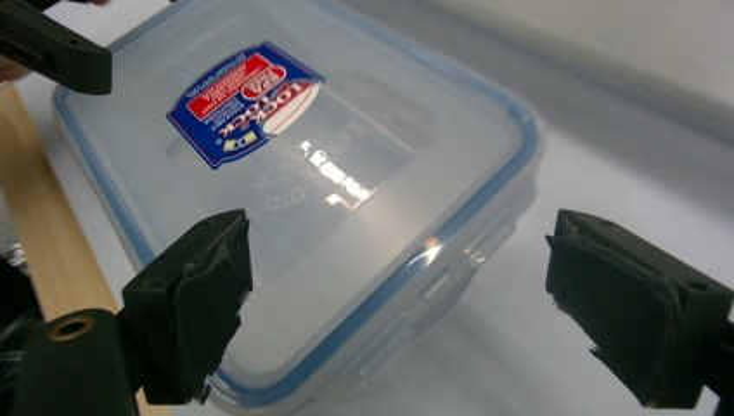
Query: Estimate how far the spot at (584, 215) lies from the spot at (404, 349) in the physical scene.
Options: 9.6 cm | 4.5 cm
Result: 9.6 cm
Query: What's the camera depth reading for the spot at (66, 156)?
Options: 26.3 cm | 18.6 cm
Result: 26.3 cm
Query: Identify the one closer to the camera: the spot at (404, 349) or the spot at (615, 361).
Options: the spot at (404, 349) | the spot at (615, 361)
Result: the spot at (615, 361)
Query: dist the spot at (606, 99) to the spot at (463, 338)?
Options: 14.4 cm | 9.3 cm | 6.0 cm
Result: 14.4 cm
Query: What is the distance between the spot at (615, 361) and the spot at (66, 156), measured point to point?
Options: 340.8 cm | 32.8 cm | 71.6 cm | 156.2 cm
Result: 32.8 cm
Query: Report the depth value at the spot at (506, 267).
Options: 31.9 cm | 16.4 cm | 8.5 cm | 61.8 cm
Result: 16.4 cm
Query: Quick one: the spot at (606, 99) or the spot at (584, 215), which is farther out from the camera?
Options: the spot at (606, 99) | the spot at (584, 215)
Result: the spot at (606, 99)
